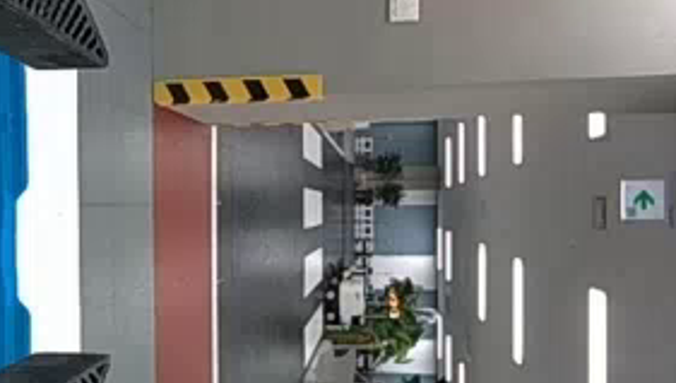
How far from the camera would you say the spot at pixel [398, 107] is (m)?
It's about 2.715 m away.

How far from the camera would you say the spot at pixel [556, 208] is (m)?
It's about 5.131 m away.

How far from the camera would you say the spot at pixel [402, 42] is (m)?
It's about 2.304 m away.

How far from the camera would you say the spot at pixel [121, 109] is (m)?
It's about 2.123 m away.

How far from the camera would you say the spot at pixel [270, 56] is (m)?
It's about 2.359 m away.

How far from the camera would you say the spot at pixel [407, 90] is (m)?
It's about 2.332 m away.

